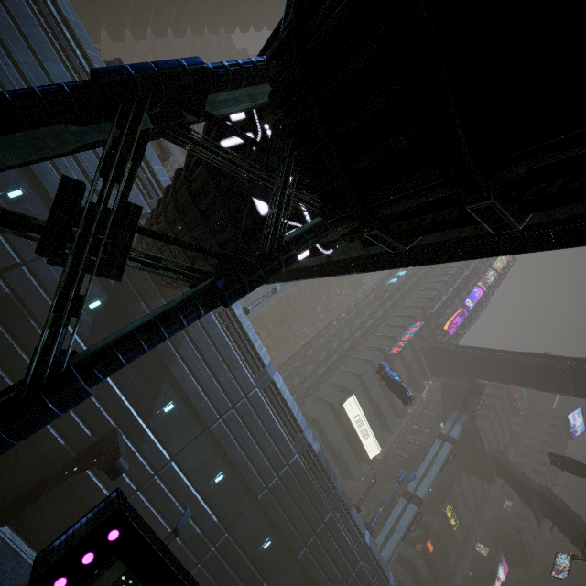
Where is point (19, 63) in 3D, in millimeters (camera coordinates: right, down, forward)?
(-12068, -10128, 12938)

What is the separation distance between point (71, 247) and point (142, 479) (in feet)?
54.7

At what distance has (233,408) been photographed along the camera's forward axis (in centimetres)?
1817

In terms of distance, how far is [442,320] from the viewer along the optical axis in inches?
1919

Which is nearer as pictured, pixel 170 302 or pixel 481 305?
pixel 170 302

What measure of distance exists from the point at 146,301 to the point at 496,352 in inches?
1688

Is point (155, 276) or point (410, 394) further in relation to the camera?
point (410, 394)

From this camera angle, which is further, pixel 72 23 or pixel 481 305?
pixel 481 305

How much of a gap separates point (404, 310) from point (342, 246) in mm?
47860

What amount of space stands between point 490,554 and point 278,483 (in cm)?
7191

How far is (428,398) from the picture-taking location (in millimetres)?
59094

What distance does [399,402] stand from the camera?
1785 inches

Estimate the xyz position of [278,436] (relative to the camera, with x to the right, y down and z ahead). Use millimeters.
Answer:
(-953, 9621, 19672)

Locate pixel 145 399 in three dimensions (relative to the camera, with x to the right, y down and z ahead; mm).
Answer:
(-7791, 5620, 15438)

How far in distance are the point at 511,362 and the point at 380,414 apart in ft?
61.2

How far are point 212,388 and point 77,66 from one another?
18.0 m

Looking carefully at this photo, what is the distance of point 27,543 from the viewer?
499 inches

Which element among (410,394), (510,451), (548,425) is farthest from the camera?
(548,425)

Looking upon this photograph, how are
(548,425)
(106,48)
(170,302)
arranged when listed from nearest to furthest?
(170,302)
(106,48)
(548,425)

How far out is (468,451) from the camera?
1885 inches

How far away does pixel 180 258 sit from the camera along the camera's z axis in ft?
33.2

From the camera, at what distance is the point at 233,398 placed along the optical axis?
1794cm

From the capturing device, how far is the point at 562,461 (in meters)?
33.0
